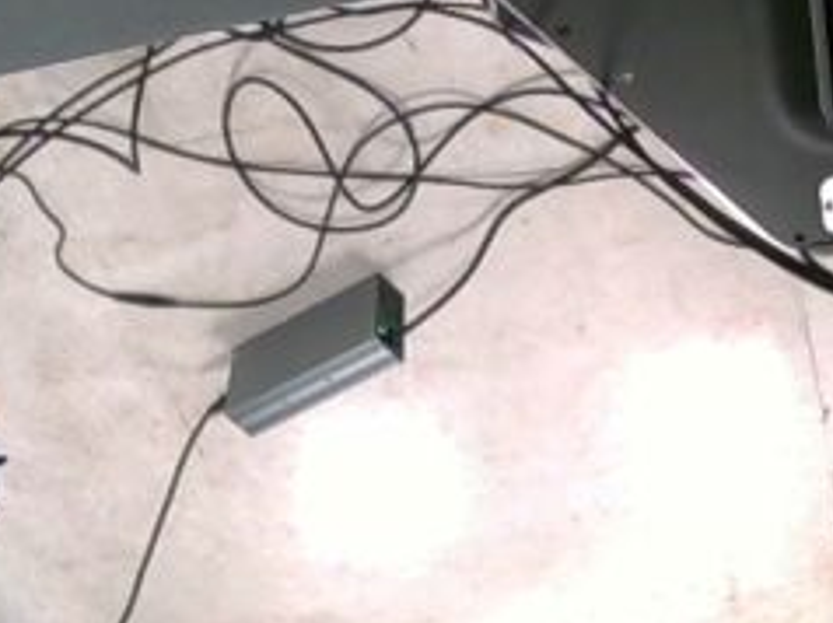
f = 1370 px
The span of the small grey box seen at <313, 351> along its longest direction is 0.20 m.
